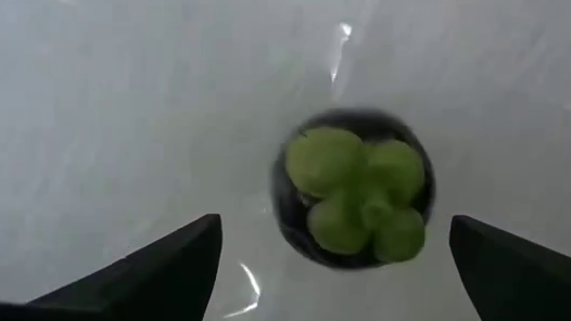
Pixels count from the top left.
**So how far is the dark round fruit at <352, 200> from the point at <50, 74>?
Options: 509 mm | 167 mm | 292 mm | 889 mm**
167 mm

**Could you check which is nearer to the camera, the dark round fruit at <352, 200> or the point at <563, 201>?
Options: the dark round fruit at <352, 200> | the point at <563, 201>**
the dark round fruit at <352, 200>

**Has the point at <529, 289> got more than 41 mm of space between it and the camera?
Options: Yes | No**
Yes

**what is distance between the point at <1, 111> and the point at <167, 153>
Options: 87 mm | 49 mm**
87 mm

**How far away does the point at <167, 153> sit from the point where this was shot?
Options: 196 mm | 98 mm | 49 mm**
196 mm

